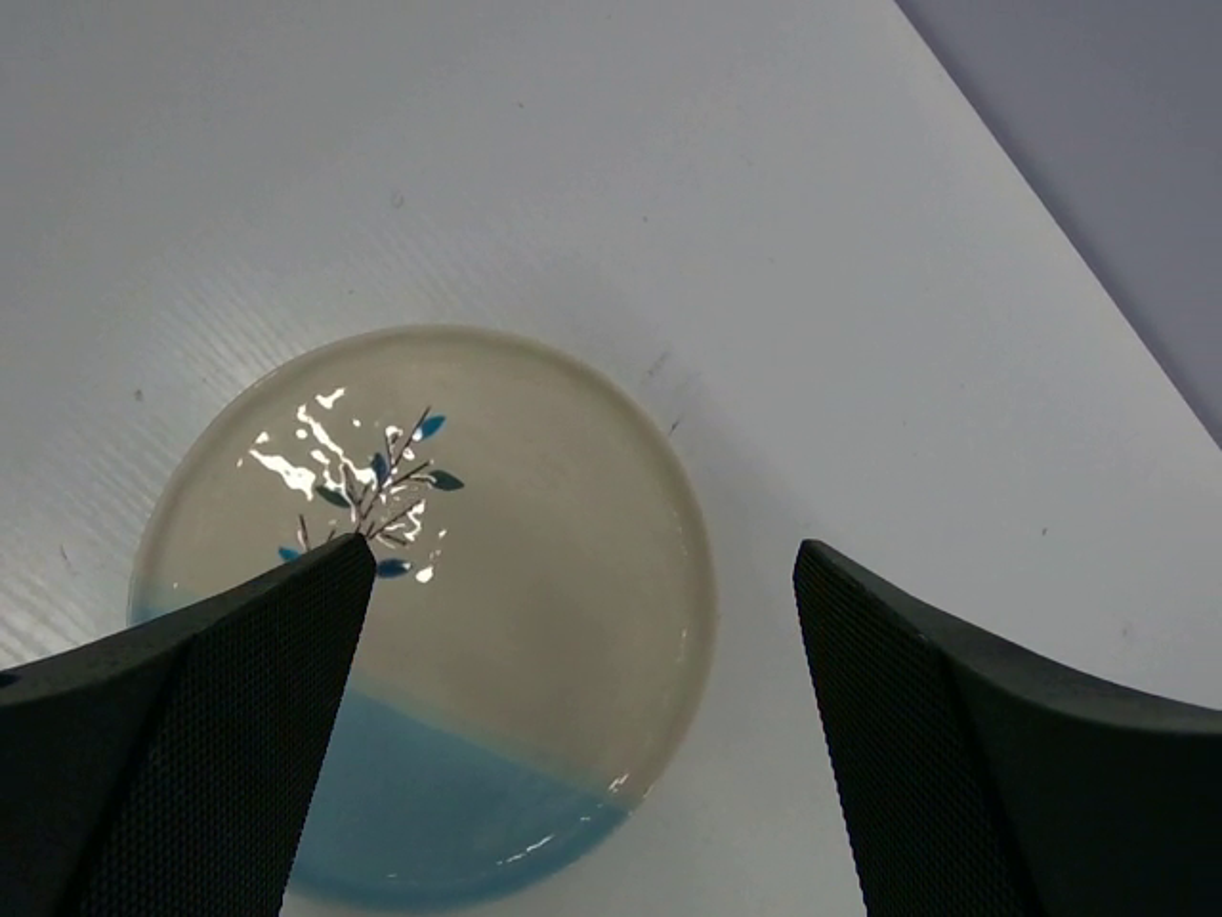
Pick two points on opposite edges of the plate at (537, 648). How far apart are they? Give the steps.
True size ≈ 21.2 cm
Edges: (298, 359), (588, 849)
Apparent size = √((588 - 298)² + (849 - 359)²) = 569 px
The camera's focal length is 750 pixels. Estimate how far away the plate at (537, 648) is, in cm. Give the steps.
Depth = focal length × true size / apparent size = 750 × 21.2 / 569 = 27.9 cm
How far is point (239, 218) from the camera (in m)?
0.263
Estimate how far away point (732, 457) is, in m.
0.326
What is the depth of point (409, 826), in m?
0.263
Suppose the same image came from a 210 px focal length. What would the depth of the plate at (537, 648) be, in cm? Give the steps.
Depth = focal length × true size / apparent size = 210 × 21.2 / 569 = 7.8 cm
